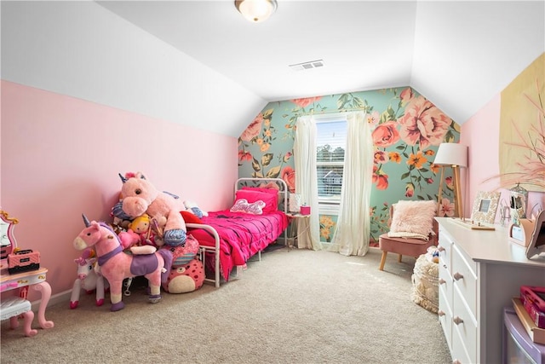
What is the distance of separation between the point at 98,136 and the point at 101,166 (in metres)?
0.29

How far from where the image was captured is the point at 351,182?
13.3ft

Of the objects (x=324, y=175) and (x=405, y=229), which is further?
(x=324, y=175)

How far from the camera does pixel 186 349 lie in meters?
1.80

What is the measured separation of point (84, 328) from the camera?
2.01m

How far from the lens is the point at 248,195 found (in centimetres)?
440

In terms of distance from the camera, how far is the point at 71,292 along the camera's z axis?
2373mm

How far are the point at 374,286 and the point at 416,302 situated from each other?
45 centimetres

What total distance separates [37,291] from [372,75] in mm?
4076

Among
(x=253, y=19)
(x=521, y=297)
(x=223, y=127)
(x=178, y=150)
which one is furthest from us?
(x=223, y=127)

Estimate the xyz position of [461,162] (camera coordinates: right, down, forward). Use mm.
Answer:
(2094, -217, 3066)

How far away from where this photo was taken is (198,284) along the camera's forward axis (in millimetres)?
2727

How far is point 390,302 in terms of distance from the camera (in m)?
2.49

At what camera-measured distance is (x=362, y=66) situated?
10.5ft

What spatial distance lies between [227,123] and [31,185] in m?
2.69

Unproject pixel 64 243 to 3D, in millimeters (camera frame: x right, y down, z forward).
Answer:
(-1852, 545, 2457)

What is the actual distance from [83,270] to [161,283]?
2.14 feet

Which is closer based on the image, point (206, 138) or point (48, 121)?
point (48, 121)

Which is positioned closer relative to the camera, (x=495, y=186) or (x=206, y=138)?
(x=495, y=186)

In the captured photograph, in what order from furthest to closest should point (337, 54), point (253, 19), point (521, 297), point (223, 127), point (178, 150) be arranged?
1. point (223, 127)
2. point (178, 150)
3. point (337, 54)
4. point (253, 19)
5. point (521, 297)

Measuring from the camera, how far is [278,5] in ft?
6.75

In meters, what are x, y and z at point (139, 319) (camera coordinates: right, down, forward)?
(-1.04, 1.07, 2.16)

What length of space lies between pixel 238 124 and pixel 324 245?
243cm
